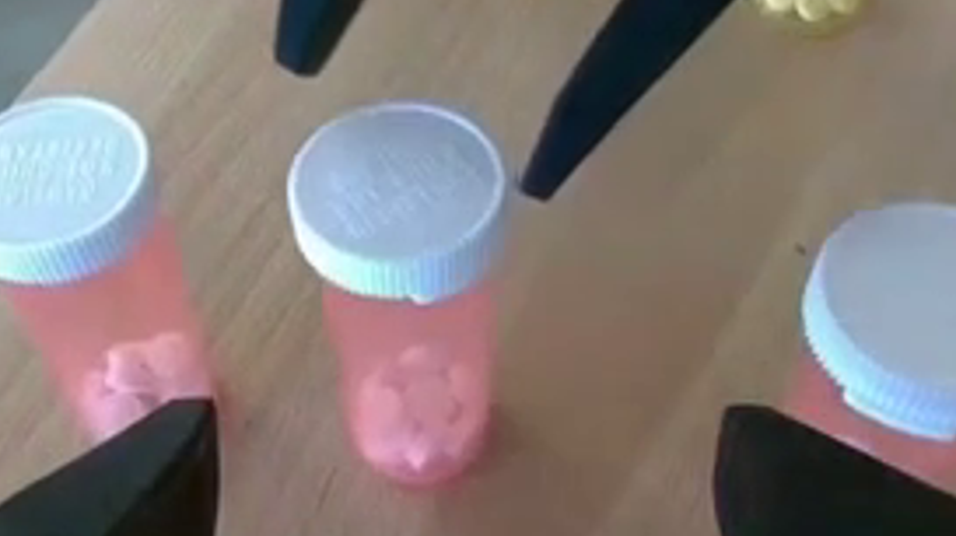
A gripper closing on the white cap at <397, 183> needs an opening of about 0.03 m.
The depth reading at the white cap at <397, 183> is 0.14 m.
